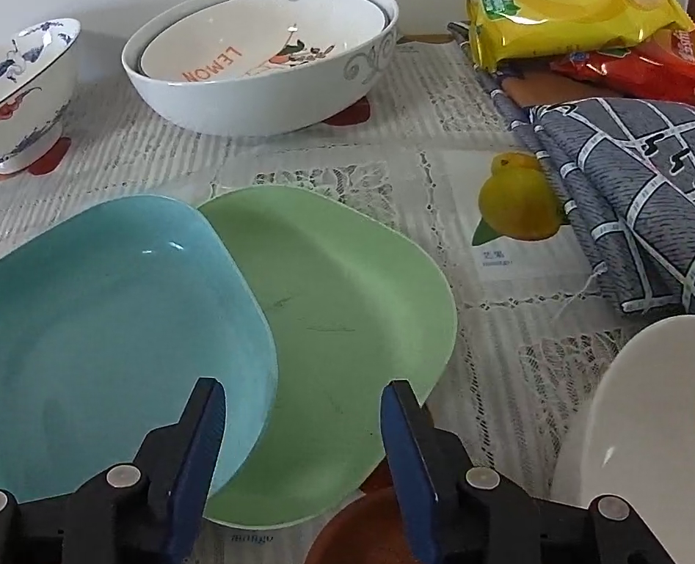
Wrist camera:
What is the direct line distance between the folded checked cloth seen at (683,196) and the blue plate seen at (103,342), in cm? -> Approximately 26.9 cm.
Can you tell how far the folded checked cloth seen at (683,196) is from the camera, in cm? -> 16.7 cm or so.
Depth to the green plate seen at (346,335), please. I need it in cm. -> The depth is 20.5 cm.
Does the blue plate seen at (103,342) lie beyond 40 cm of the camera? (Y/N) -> N
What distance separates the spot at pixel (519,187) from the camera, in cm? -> Its depth is about 25.0 cm.
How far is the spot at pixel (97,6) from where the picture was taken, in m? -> Around 0.325 m.
